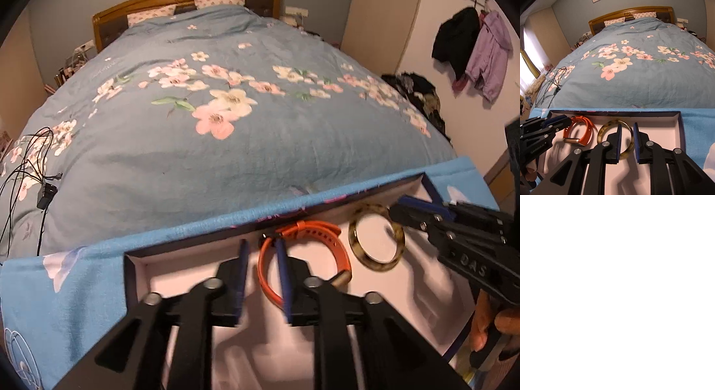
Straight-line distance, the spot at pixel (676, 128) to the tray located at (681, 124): nineteen millimetres.
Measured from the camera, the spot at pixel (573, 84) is four hundred twelve millimetres away.
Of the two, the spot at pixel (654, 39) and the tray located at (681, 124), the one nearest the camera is the tray located at (681, 124).
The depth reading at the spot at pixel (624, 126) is one hundred forty-five millimetres.
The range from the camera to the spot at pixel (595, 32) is one thousand seven hundred twenty-five millimetres.
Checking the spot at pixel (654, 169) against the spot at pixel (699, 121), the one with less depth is the spot at pixel (654, 169).
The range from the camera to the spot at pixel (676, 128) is one hundred ten millimetres.
